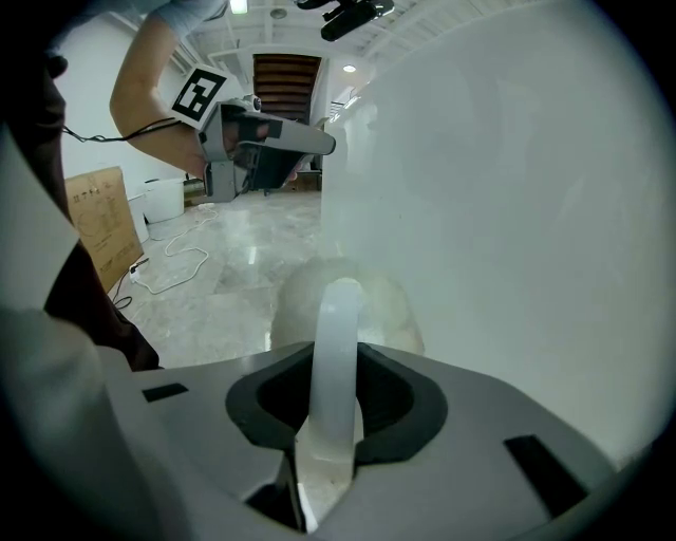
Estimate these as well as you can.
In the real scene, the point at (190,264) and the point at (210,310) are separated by 0.41 metres, point to point.
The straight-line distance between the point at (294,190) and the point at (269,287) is 2.65 metres.
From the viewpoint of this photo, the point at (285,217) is 1.33 metres away.
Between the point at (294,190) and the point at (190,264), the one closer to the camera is the point at (190,264).
